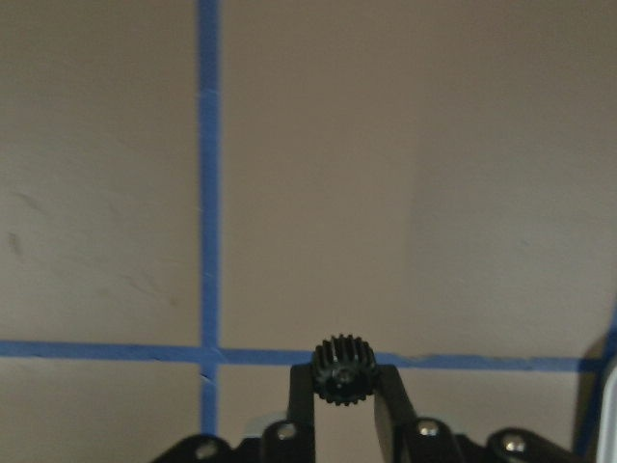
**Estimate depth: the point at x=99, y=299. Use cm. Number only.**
23.4

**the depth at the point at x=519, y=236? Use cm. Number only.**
24.6

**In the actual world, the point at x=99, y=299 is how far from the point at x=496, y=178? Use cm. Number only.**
21.7

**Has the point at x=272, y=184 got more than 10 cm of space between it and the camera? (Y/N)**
Y.

